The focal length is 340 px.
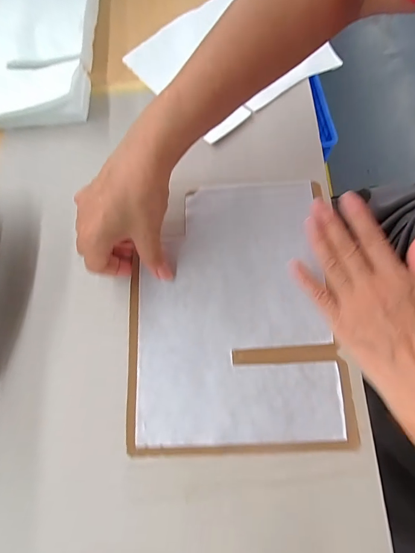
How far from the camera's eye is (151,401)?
0.32 m

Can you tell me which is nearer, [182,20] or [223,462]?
[223,462]

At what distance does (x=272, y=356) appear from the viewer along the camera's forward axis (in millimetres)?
310

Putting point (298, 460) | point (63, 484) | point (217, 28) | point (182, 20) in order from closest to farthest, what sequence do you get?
point (217, 28) → point (298, 460) → point (63, 484) → point (182, 20)

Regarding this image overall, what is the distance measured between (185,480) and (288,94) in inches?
15.74

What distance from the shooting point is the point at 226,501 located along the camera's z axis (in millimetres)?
289

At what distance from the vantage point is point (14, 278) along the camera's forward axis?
374 millimetres

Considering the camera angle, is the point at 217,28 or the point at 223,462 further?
the point at 223,462

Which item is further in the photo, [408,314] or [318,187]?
[318,187]

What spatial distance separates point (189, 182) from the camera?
35.3 centimetres

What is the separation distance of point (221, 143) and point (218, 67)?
0.13 metres

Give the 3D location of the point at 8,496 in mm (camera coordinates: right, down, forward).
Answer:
(-169, 186, 333)

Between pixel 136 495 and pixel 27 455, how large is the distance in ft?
0.39

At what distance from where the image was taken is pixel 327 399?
29.6 centimetres

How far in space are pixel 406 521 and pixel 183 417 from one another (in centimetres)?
29.4

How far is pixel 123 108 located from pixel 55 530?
412mm

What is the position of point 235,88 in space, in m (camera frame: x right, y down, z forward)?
(0.023, -0.150, 0.249)

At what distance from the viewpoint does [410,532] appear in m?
0.39

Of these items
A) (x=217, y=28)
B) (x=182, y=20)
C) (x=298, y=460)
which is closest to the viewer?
(x=217, y=28)

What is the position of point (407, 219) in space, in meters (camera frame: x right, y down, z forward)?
(0.243, -0.072, 0.384)

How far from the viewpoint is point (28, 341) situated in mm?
379

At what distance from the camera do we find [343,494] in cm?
28.3

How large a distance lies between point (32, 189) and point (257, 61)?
27.8cm
